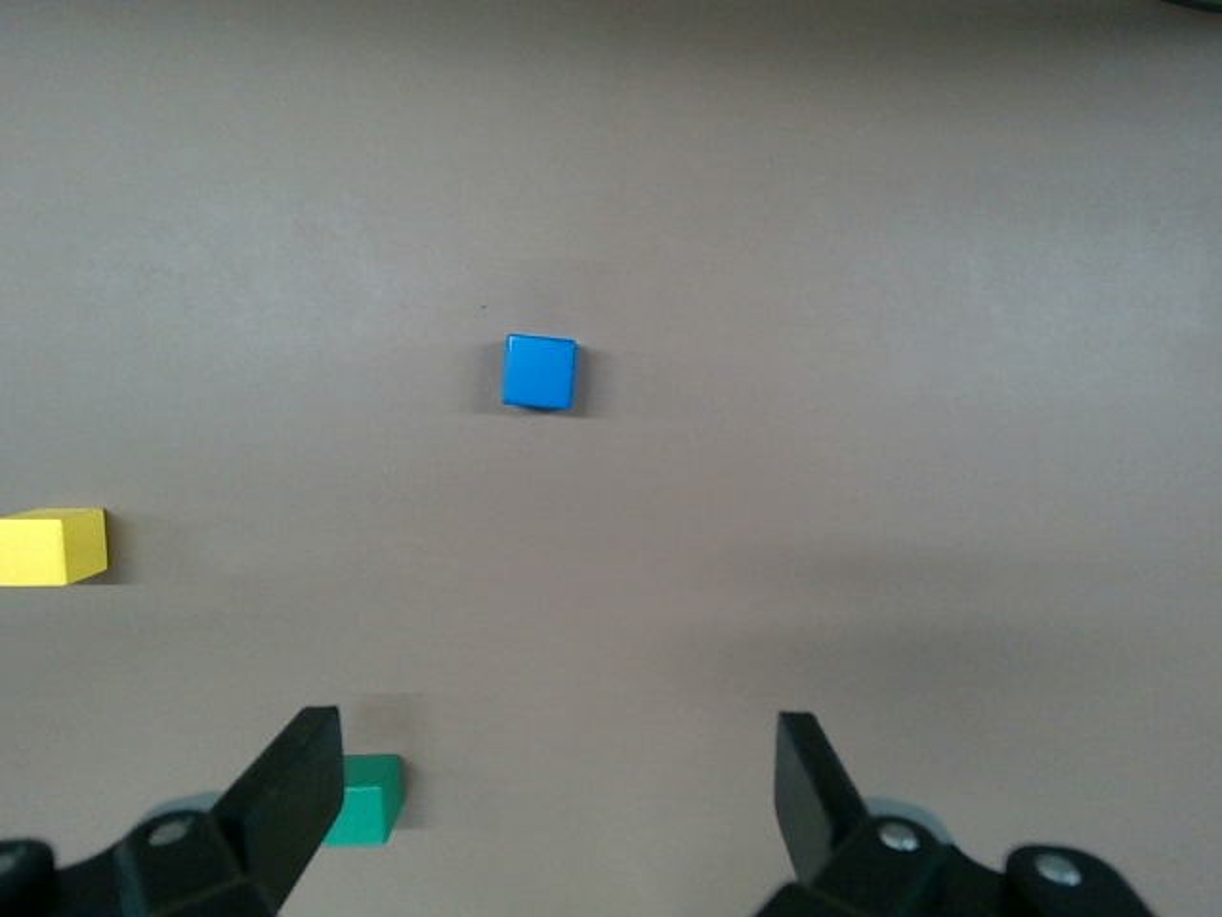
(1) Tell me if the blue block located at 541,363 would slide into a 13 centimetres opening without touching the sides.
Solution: yes
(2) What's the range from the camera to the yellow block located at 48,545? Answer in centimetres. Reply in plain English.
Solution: Maybe 50.9 centimetres.
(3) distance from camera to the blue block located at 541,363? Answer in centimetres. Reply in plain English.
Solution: About 52.6 centimetres from the camera.
